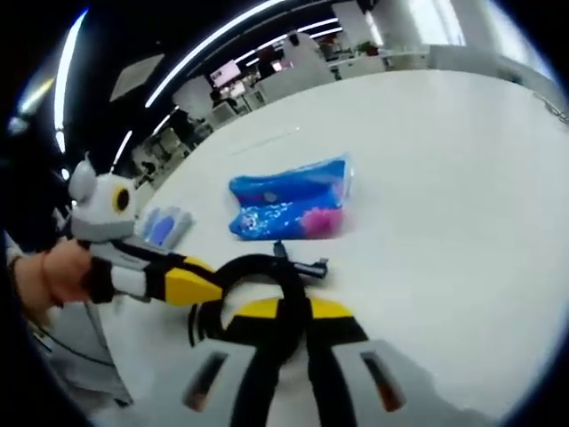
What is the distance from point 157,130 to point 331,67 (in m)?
5.096

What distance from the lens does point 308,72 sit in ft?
3.146

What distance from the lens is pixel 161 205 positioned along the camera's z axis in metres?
0.487

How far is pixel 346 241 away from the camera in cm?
14.7

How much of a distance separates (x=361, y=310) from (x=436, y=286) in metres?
0.054

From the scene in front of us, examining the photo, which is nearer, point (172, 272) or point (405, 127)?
point (172, 272)

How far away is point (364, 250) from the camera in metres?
0.135

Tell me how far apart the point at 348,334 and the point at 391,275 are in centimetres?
6.0

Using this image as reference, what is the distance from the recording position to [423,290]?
9.3 centimetres

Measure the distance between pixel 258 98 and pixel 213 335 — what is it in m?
5.943

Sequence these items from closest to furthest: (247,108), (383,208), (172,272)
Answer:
(172,272) < (383,208) < (247,108)

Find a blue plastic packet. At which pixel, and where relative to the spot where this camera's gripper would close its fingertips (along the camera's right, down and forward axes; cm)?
(289, 206), offset (-1.4, -6.6, 6.1)

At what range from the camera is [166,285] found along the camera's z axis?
0.370 ft

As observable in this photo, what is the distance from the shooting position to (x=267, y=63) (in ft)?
6.582

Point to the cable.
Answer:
(253,264)

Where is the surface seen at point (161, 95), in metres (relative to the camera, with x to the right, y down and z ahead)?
(-3.907, -3.626, 3.626)

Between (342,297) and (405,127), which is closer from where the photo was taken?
(342,297)

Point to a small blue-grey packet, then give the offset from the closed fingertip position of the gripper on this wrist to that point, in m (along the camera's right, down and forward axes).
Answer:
[165,226], offset (-0.269, -0.037, 0.189)

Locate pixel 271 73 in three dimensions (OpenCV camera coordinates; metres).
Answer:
(-0.287, -1.985, 2.006)

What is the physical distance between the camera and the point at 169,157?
4546 millimetres
